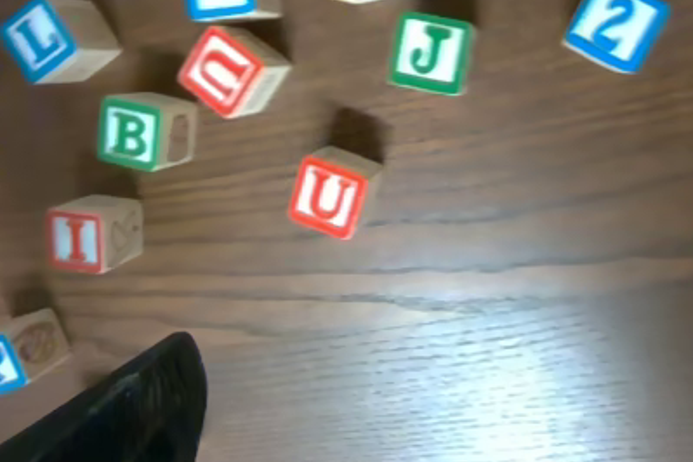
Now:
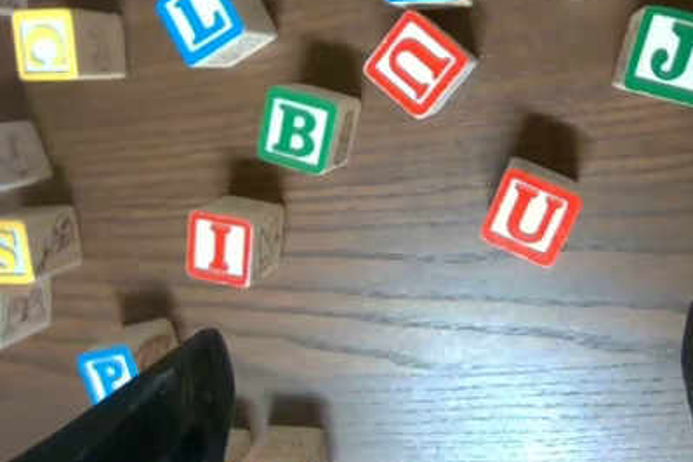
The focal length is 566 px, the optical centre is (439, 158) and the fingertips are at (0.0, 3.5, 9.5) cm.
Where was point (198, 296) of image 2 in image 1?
[76, 286]
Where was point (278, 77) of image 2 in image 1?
[126, 87]
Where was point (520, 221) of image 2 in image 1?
[319, 200]
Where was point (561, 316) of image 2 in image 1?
[382, 283]
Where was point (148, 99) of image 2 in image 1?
[18, 113]
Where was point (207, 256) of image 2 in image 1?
[66, 248]
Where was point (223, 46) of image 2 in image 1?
[61, 63]
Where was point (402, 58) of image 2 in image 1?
[209, 67]
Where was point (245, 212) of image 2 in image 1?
[99, 208]
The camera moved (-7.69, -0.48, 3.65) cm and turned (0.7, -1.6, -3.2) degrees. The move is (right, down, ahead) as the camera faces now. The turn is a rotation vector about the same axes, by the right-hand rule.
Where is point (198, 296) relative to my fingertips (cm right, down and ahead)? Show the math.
In image 1: (76, 286)
Lens distortion: small
Without the rotation = (76, 286) rotated by (-0.7, 1.6, 3.2) degrees = (90, 271)
Disparity in x = 90 - 198 = -108 px
Pixels from centre = 90 - 439 = -349 px
Depth = (focal length * move right - pixels from centre * move ahead) / disparity = (566 * (-7.69) - (-349) * 3.65) / (-108) = (-4352.54 - (-1273.85)) / (-108) = -3078.69 / (-108) = 28.5 cm
Right of the camera = (x - centre x) * depth / focal length = (198 - 439) * 28.5 / 566 = -12.1 cm
Down from the camera = (y - centre y) * depth / focal length = (296 - 158) * 28.5 / 566 = 6.9 cm
Offset = (right, down, depth) - fingertips = (-12.1, 6.9, 28.5) - (0.0, 3.5, 9.5) = (-12.1, 3.4, 19.0) cm
If I closed now, would that point be between the fingertips? no
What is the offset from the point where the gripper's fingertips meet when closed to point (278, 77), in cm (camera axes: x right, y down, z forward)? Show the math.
In image 1: (126, 87)
Lens distortion: small
Without the rotation = (126, 87) rotated by (-0.7, 1.6, 3.2) degrees = (151, 78)
Disparity in x = 151 - 278 = -127 px
Pixels from centre = 151 - 439 = -288 px
Depth = (focal length * move right - pixels from centre * move ahead) / disparity = (566 * (-7.69) - (-288) * 3.65) / (-127) = (-4352.54 - (-1051.2)) / (-127) = -3301.34 / (-127) = 26.0 cm
Right of the camera = (x - centre x) * depth / focal length = (278 - 439) * 26.0 / 566 = -7.4 cm
Down from the camera = (y - centre y) * depth / focal length = (77 - 158) * 26.0 / 566 = -3.7 cm
Offset = (right, down, depth) - fingertips = (-7.4, -3.7, 26.0) - (0.0, 3.5, 9.5) = (-7.4, -7.2, 16.5) cm
If I closed now, would that point be between the fingertips? no
